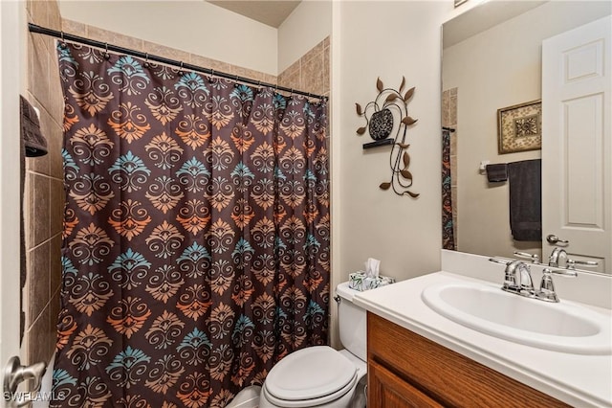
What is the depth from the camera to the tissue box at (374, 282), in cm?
145.8
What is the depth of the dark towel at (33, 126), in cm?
71.3
